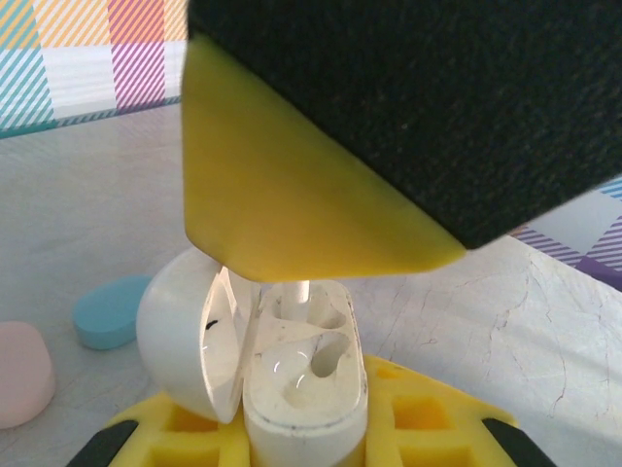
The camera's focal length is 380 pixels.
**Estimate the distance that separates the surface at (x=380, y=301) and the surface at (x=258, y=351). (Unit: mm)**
298 millimeters or so.

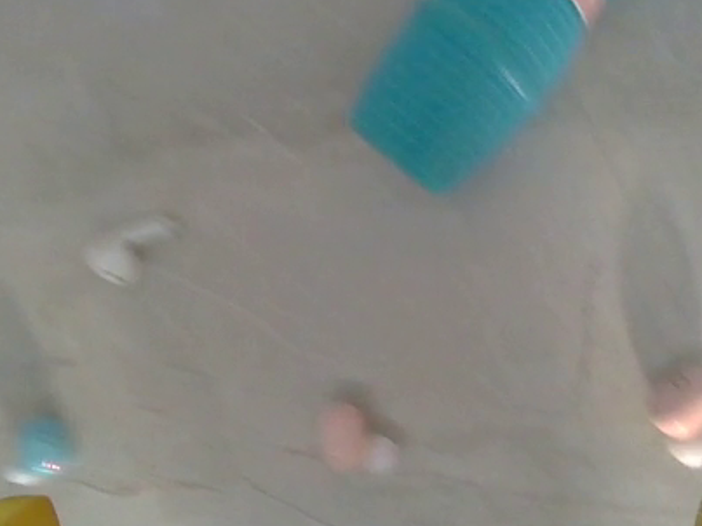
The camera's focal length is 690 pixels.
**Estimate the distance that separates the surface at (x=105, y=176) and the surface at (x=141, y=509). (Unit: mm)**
121 millimeters or so.

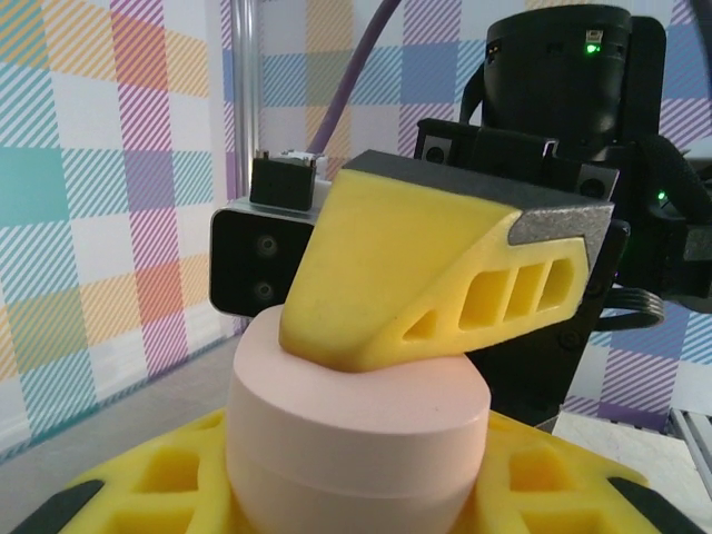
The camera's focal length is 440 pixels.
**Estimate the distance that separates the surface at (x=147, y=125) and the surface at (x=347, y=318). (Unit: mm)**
690 millimeters or so.

